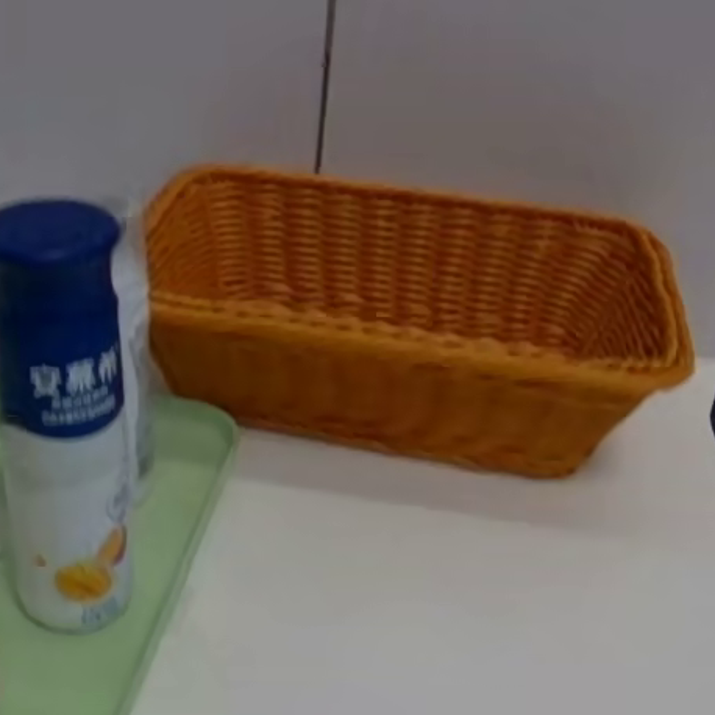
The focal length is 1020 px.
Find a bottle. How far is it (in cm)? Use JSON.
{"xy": [49, 236], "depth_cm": 33.1}
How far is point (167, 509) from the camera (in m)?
0.501
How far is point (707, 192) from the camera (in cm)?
58.6
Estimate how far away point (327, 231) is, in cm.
63.0
